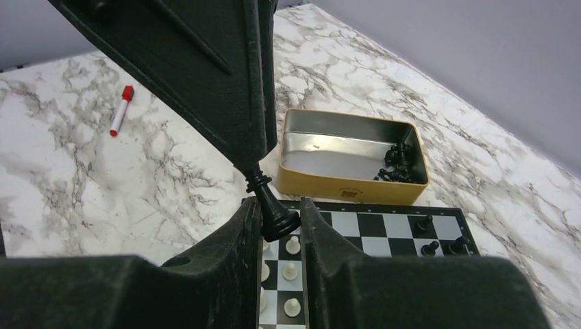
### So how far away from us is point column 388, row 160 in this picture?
437 millimetres

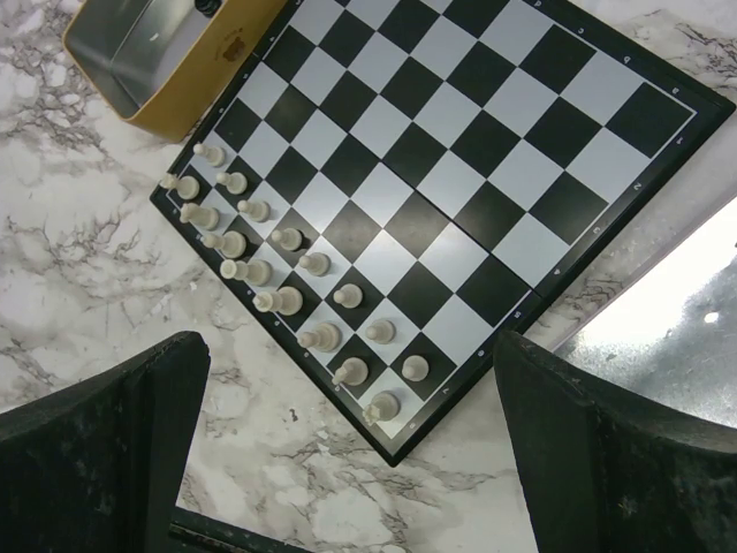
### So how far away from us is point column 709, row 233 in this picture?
273 millimetres

